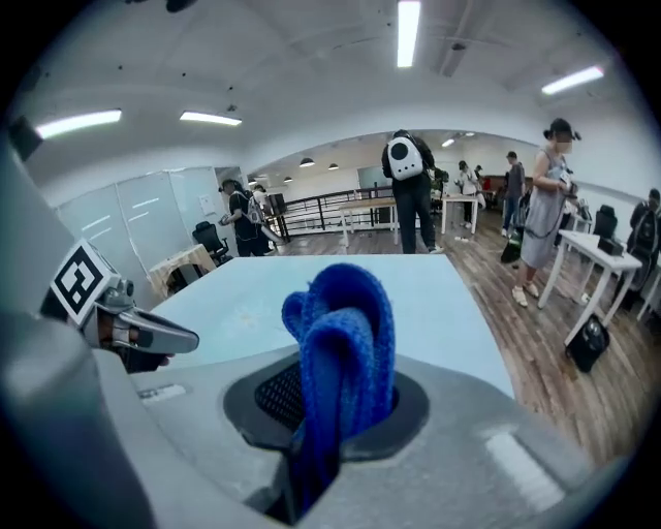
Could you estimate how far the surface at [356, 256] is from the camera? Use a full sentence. The distance between the lens and the surface at [356, 256] is 65.1 cm.
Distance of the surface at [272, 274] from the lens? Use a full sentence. From the viewpoint of this photo, the surface at [272, 274] is 63.1 cm away.
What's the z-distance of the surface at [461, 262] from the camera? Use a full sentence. Looking through the camera, the surface at [461, 262] is about 177.2 cm away.
